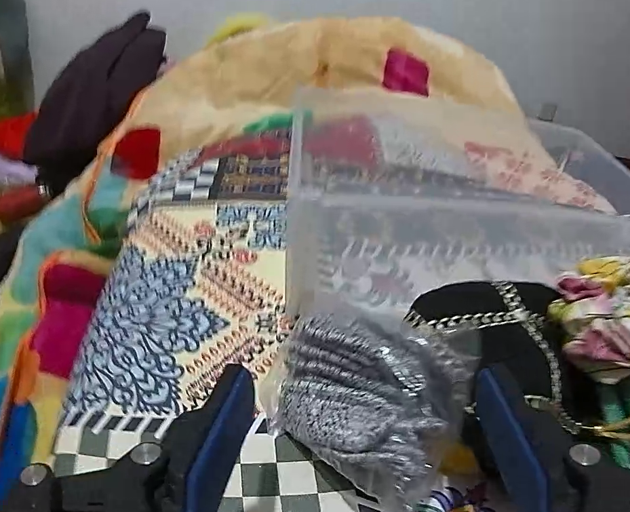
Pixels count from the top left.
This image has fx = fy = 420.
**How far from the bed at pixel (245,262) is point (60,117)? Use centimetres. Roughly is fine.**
63

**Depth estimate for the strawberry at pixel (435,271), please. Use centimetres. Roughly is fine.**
no strawberry in view

